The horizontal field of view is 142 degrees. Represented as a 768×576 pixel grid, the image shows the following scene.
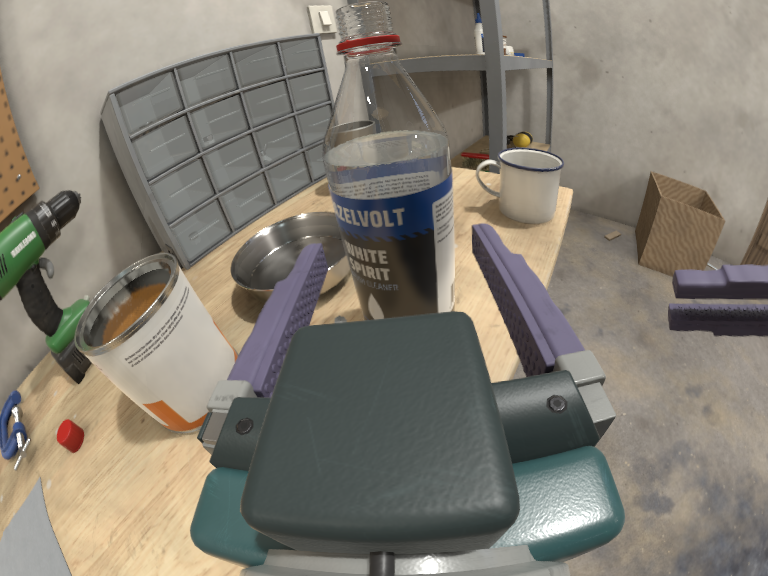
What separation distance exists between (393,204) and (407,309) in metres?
0.08

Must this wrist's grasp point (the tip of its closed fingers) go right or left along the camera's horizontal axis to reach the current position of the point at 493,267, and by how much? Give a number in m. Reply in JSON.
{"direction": "right", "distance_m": 0.038}

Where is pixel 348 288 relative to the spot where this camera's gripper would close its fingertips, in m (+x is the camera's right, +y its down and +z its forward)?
(-0.045, 0.023, 0.158)

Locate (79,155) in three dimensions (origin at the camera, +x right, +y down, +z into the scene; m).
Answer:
(-0.512, -0.223, 0.307)

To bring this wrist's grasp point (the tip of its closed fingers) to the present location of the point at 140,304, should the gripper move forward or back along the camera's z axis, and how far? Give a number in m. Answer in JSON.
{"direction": "forward", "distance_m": 0.063}

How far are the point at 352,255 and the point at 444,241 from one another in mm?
58

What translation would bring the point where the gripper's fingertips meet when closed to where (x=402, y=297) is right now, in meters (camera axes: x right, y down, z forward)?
(0.004, 0.029, 0.033)

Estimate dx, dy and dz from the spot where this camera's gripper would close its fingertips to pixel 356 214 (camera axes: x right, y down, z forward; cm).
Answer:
(-2.3, -1.8, 0.0)

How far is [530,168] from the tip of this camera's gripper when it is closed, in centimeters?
25.0

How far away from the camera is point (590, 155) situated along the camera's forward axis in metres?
1.70

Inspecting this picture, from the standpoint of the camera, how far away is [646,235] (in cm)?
139.5

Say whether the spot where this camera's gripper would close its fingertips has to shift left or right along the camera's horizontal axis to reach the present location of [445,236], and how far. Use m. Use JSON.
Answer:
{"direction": "right", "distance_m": 0.030}

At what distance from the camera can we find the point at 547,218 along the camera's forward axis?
0.36 metres

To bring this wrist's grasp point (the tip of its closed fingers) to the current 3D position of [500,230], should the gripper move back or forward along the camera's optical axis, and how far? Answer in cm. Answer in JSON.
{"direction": "forward", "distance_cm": 20.0}

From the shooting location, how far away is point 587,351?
0.07 meters

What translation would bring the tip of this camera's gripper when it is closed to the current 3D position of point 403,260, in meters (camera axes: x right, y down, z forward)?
(0.004, 0.006, 0.013)

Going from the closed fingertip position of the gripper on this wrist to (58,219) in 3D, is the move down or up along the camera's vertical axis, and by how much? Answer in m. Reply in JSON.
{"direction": "up", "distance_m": 0.067}

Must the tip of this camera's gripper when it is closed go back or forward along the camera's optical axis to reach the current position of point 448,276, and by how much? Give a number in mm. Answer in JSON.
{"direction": "forward", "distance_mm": 40}

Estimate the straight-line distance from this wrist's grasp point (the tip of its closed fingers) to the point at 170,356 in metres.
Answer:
0.17
